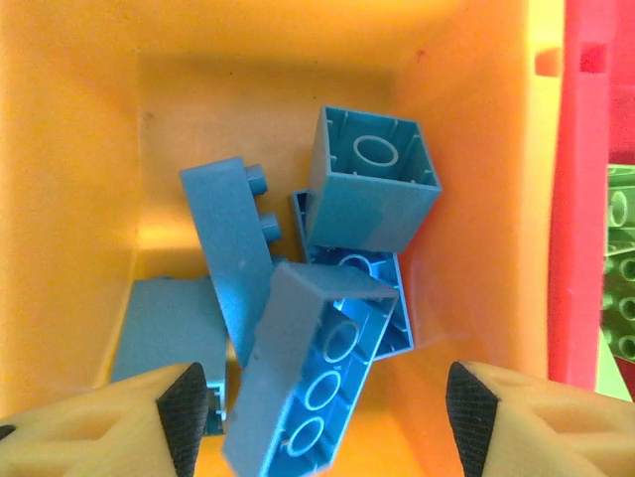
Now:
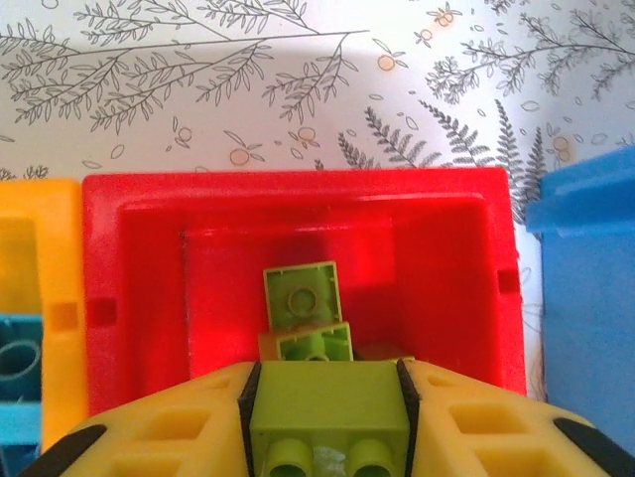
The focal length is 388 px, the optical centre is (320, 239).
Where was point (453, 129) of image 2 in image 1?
out of view
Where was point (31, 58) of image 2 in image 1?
out of view
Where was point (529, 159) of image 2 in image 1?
out of view
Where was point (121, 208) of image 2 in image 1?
out of view
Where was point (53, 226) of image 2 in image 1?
out of view
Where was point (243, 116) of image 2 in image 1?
out of view
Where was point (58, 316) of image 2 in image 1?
[542, 64]
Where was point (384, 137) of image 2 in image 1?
out of view
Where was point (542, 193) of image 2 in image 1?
out of view
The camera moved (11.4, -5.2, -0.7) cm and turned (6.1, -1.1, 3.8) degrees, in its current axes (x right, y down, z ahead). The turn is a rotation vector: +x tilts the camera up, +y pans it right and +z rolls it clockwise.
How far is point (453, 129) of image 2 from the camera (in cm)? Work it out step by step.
Same point in image 1: out of view, so can't triangulate
Depth by eye ≈ 20.0 cm
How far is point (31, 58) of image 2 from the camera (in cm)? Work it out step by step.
Same point in image 1: out of view, so can't triangulate
Depth by eye ≈ 16.9 cm
